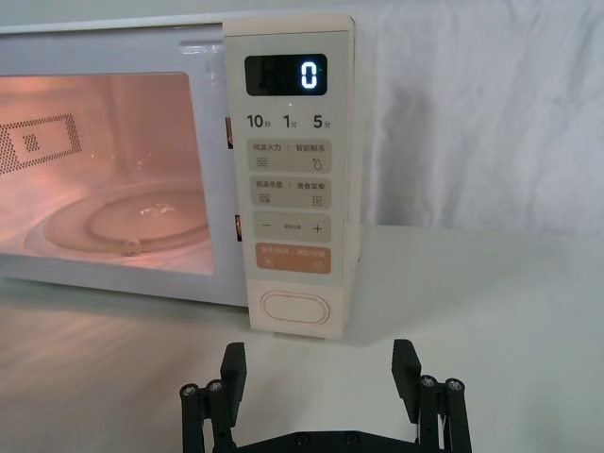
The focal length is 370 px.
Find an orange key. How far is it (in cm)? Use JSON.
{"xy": [293, 258], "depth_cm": 28.6}
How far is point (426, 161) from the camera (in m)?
0.592
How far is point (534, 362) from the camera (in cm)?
30.2
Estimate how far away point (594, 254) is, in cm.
46.1
